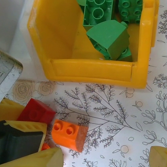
How far away along the pointing direction is the orange lego at 68,134 from the gripper fingertips? roughly 63 mm
Which way and how far, horizontally and vertically, to line the fingers up with the yellow container at 91,73? left by 15 mm, then up by 21 mm
What is the depth gap between the gripper fingertips and the yellow container at 91,73, along the approach direction only? roughly 94 mm
Tell me the sideways distance I'd have to cover to line up with the orange lego at 68,134. left by 39 mm
